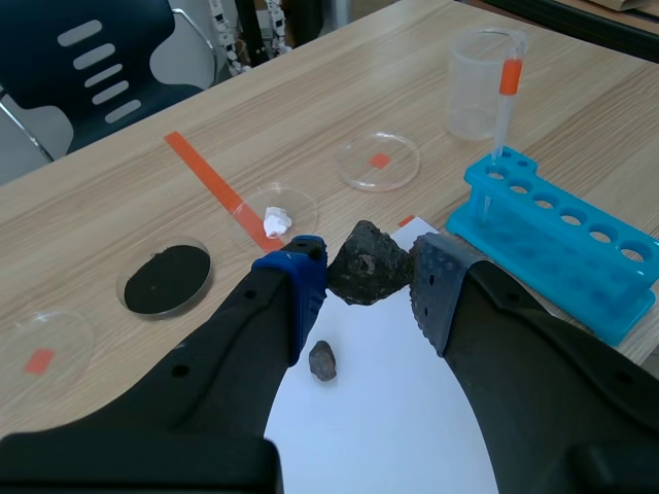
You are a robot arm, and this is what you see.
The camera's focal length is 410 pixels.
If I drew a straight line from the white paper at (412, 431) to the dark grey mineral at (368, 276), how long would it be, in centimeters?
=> The dark grey mineral at (368, 276) lies at a distance from the white paper at (412, 431) of about 18 centimetres.
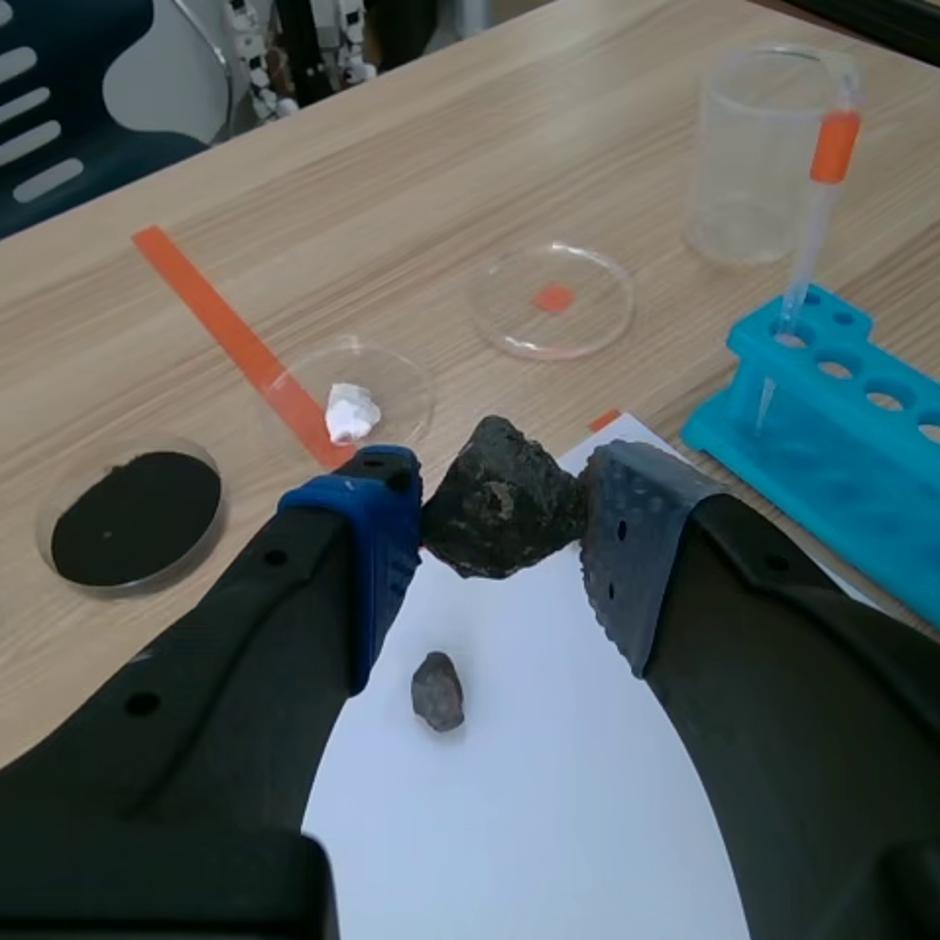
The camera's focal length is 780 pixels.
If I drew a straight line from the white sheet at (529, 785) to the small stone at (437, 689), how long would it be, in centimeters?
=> The small stone at (437, 689) lies at a distance from the white sheet at (529, 785) of about 5 centimetres.
